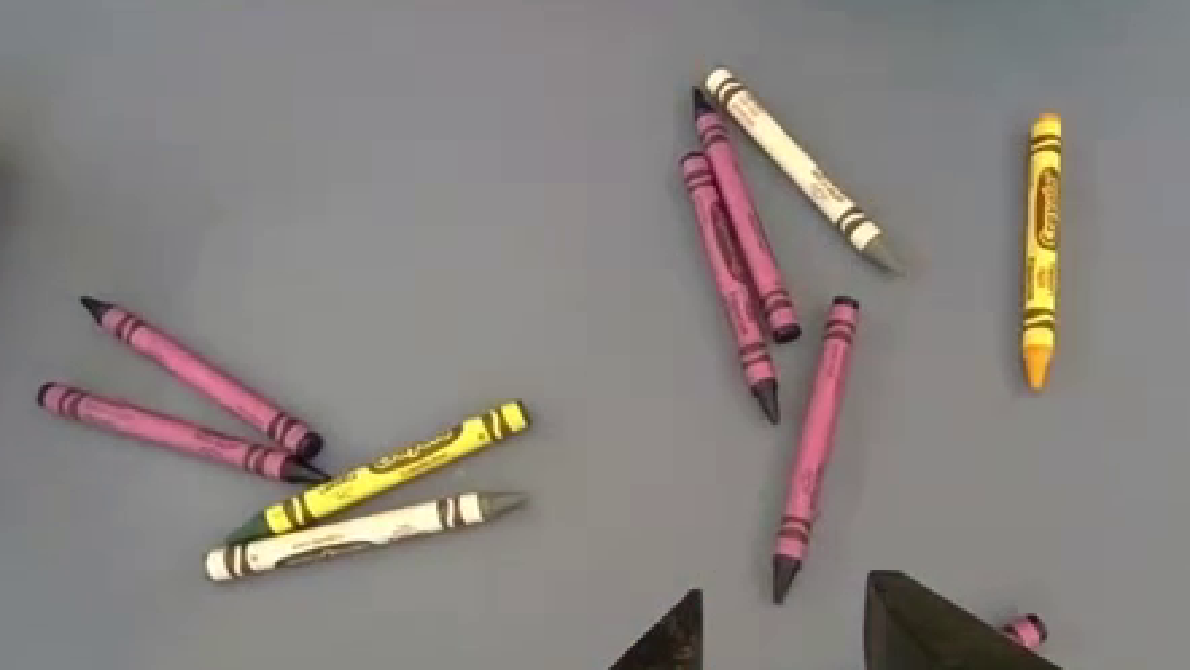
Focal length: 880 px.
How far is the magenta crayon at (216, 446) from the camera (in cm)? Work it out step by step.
Real span ≈ 9.1 cm
Opposite edges: (38, 392), (327, 480)
Span in the image = √((327 - 38)² + (480 - 392)²) = 302 px
Depth = focal length × real span / span in the image = 880 × 9.1 / 302 = 26.5 cm
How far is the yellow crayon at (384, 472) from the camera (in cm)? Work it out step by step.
Real span ≈ 9.2 cm
Opposite edges: (227, 542), (525, 411)
Span in the image = √((525 - 227)² + (542 - 411)²) = 326 px
Depth = focal length × real span / span in the image = 880 × 9.2 / 326 = 24.8 cm
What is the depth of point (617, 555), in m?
0.246
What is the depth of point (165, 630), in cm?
24.3
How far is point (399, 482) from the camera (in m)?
0.250
